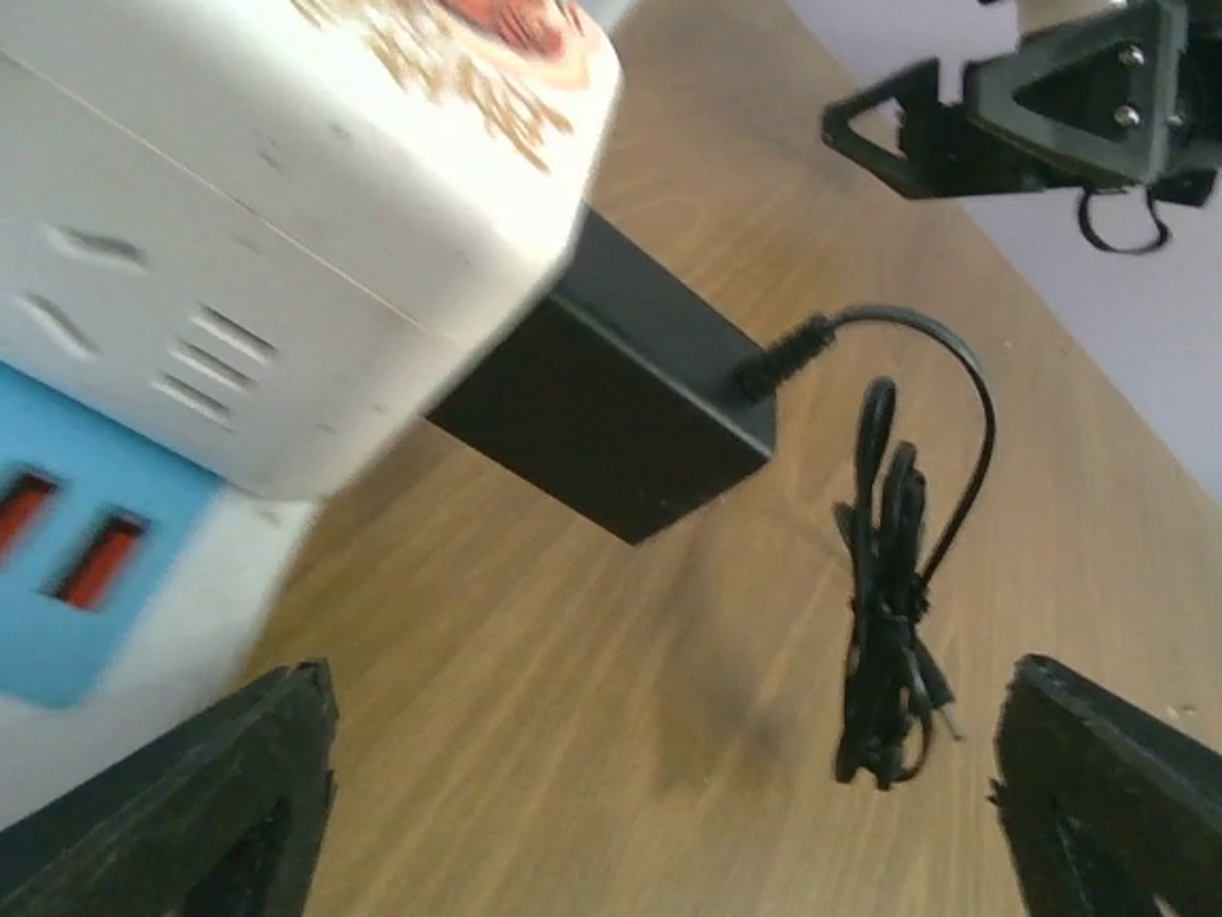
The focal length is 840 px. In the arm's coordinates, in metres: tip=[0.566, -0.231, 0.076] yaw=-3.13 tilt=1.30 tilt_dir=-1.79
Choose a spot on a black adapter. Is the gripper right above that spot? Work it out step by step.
Black adapter: at (609, 402)
Where the gripper would land: (430, 846)
Offset right in the picture ~ -0.011 m, ignoring height (the point only appears right of the landing spot because of the viewpoint)
Offset up in the picture ~ 0.043 m
Picture right, in the arm's axes = (cos(yaw), sin(yaw)) = (cos(-3.13), sin(-3.13)) = (-1.000, -0.012)
Picture up, in the arm's axes = (-sin(yaw), cos(yaw)) = (0.012, -1.000)
Move = offset right * picture right + offset up * picture up = -0.011 * (-1.000, -0.012) + 0.043 * (0.012, -1.000) = (0.012, -0.043) m
Goal = tip + move = (0.566, -0.231) + (0.012, -0.043) = (0.578, -0.274) m
Length of the move = sqrt(0.012**2 + (-0.043)**2) = 0.045 m
Lined up (within 0.02 m)? 0.045 >= 0.02, so no
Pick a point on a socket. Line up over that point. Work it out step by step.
Socket: at (92, 508)
Where the gripper would land: (430, 846)
Offset right in the picture ~ -0.063 m
Offset up in the picture ~ 0.016 m
Picture right, in the arm's axes = (cos(yaw), sin(yaw)) = (cos(-3.13), sin(-3.13)) = (-1.000, -0.012)
Picture up, in the arm's axes = (-sin(yaw), cos(yaw)) = (0.012, -1.000)
Move = offset right * picture right + offset up * picture up = -0.063 * (-1.000, -0.012) + 0.016 * (0.012, -1.000) = (0.063, -0.015) m
Goal = tip + move = (0.566, -0.231) + (0.063, -0.015) = (0.629, -0.246) m
Length of the move = sqrt(0.063**2 + (-0.015)**2) = 0.065 m
Lined up to begin with (within 0.02 m)? 0.065 >= 0.02, so no
